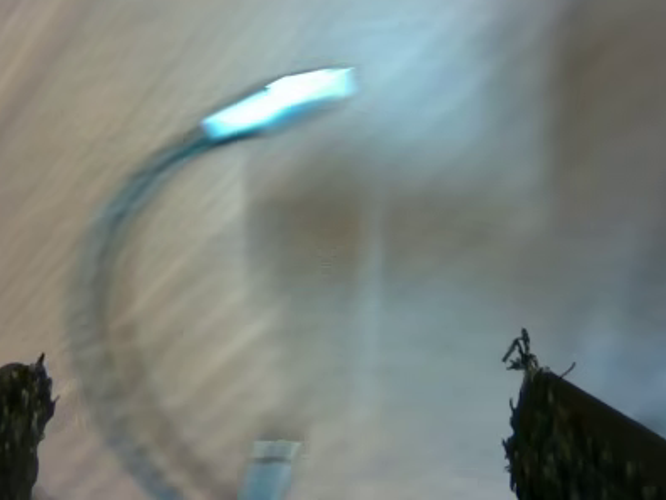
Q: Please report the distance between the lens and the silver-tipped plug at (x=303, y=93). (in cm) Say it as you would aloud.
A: Fifteen centimetres
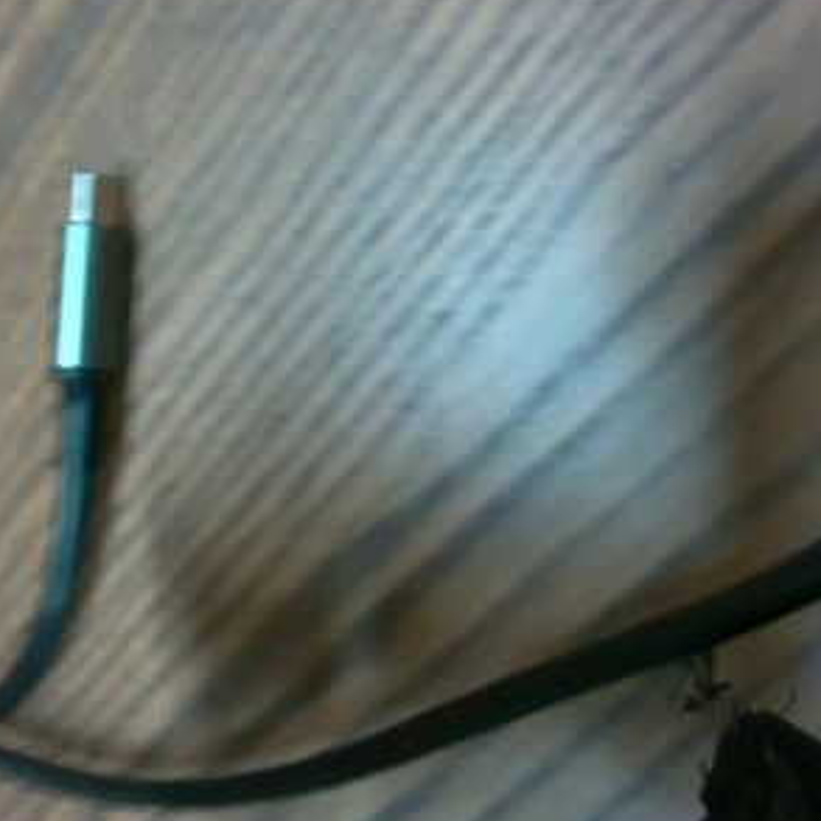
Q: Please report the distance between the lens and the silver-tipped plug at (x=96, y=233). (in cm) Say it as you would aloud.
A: Thirteen centimetres
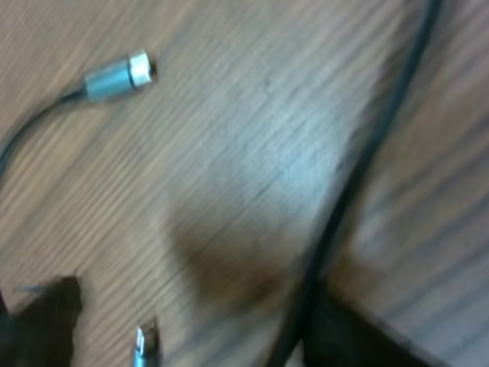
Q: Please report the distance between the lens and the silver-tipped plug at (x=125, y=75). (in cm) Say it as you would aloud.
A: Fourteen centimetres
